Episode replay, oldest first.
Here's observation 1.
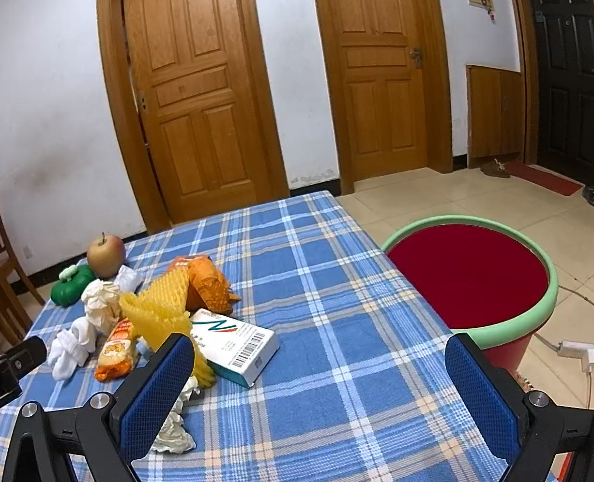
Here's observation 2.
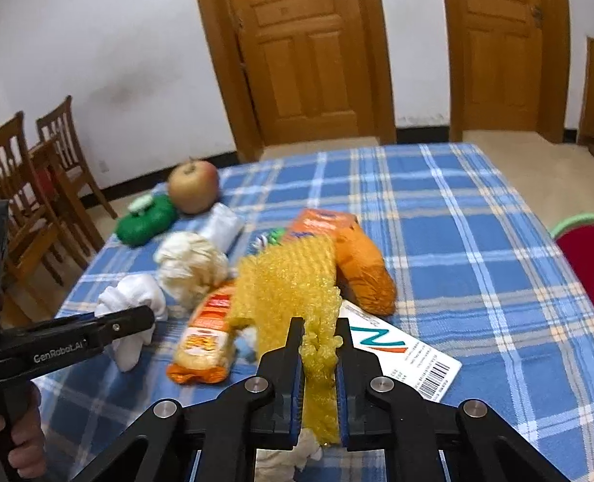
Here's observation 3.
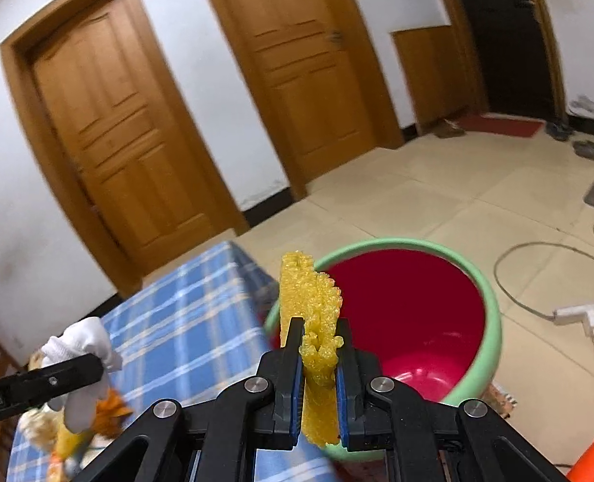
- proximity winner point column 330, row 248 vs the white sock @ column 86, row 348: the white sock @ column 86, row 348
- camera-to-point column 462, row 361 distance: 1 foot
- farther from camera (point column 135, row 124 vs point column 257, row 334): point column 135, row 124
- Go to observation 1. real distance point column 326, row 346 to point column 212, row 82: 6 feet
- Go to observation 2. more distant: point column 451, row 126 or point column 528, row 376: point column 451, row 126
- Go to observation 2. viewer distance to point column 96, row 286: 1 foot
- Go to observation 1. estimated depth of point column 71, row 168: 5 feet
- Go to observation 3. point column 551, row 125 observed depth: 5 feet
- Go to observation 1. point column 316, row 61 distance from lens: 5 feet
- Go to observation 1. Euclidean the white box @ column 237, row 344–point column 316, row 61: 6 feet
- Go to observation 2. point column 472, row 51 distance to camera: 5 feet
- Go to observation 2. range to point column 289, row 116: 6 feet
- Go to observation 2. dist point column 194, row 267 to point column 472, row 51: 7 feet
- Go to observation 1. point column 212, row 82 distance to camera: 6 feet
